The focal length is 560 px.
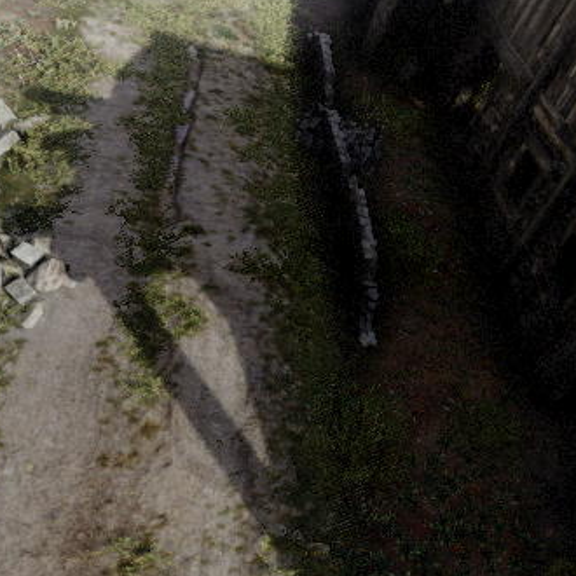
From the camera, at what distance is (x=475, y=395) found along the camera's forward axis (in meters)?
8.69

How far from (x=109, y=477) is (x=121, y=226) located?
3.96 m

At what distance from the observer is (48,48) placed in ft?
38.5

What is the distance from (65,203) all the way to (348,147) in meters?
5.66

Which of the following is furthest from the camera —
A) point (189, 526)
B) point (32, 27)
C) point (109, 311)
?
point (32, 27)

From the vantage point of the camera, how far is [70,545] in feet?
20.2

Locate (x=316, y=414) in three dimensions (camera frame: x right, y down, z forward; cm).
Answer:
(44, 174, 765)

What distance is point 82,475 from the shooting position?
6.60m

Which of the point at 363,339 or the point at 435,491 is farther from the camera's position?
the point at 363,339

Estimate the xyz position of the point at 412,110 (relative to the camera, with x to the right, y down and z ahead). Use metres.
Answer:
(3.23, -4.49, 13.96)

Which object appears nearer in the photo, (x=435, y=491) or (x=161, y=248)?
(x=435, y=491)

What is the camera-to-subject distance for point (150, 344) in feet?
25.7

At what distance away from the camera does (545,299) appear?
8.94 metres

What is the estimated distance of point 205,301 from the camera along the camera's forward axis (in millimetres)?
8544

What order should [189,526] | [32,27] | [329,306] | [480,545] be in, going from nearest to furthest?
1. [189,526]
2. [480,545]
3. [329,306]
4. [32,27]

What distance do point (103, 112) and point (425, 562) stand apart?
910cm

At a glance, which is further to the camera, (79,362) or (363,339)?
(363,339)

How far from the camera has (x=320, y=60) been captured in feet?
43.4

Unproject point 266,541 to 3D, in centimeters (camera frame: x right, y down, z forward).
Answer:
(-20, 289, 643)

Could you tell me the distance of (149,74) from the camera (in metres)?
11.9

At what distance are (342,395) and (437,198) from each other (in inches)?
231

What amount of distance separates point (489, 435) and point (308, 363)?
2948 millimetres

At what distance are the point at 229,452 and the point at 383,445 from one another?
76.5 inches
